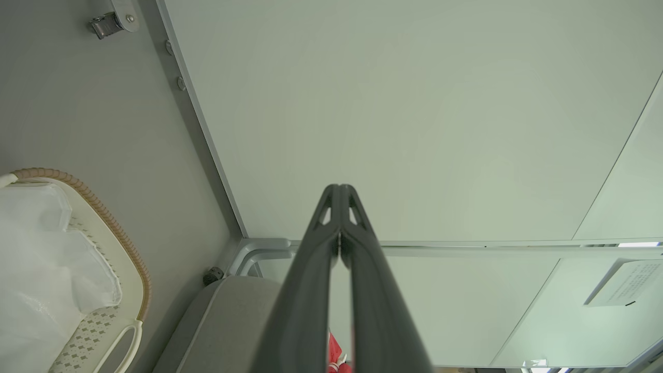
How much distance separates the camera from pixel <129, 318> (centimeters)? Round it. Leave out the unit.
39
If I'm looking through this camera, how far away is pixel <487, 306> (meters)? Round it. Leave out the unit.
1.04
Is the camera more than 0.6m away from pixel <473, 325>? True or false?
true
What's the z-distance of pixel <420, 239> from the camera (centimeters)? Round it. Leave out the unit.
88
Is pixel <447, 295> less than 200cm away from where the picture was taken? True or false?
true
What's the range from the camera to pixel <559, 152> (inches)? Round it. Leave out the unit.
25
